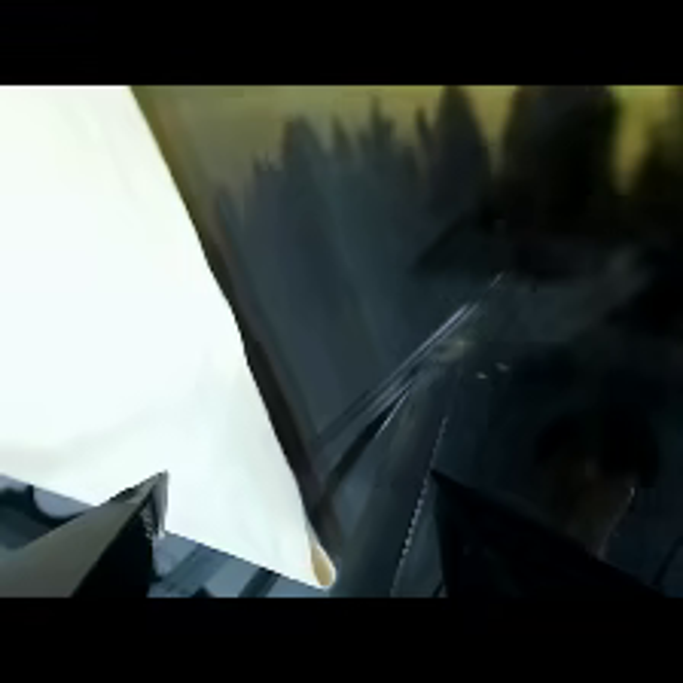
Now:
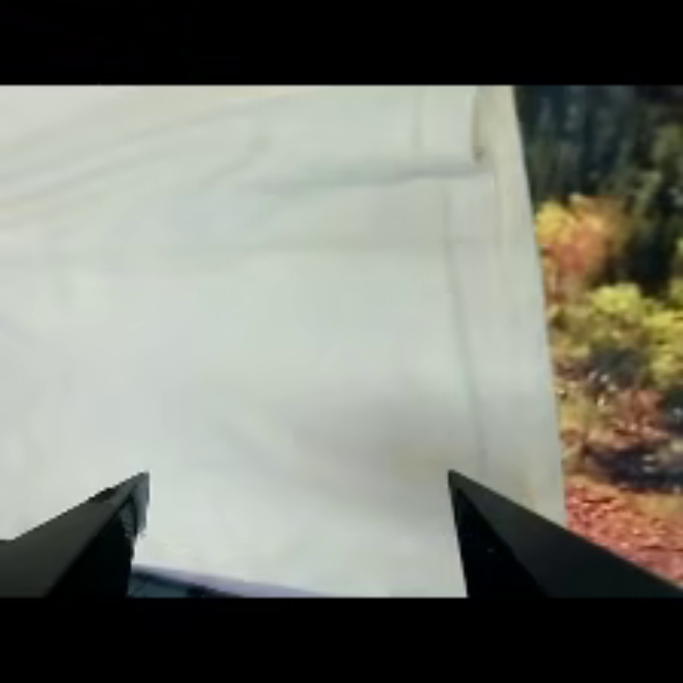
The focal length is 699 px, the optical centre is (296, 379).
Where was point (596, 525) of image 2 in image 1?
out of view
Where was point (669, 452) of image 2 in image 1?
out of view
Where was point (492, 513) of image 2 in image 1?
on the gripper
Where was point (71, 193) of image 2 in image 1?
out of view
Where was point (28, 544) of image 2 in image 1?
on the gripper
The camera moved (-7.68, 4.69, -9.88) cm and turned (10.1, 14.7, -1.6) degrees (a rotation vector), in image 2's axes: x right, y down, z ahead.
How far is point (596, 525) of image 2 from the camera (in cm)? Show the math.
Match in image 1: out of view, so can't triangulate
Estimated depth: about 29.5 cm
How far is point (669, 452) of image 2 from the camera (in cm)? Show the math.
Match in image 1: out of view, so can't triangulate
Estimated depth: about 27.2 cm
